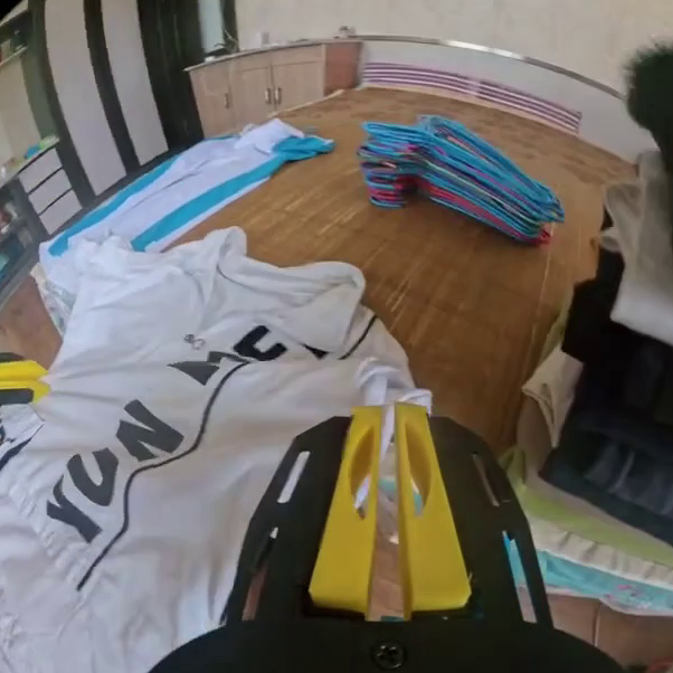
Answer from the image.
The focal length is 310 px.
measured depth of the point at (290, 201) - 31 inches
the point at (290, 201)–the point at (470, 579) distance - 33 inches
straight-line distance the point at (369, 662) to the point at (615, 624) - 56 inches
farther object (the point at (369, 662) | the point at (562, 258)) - the point at (562, 258)
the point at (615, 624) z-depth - 19 inches
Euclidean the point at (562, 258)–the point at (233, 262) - 28 inches
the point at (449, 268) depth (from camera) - 23 inches
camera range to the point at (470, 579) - 2 inches
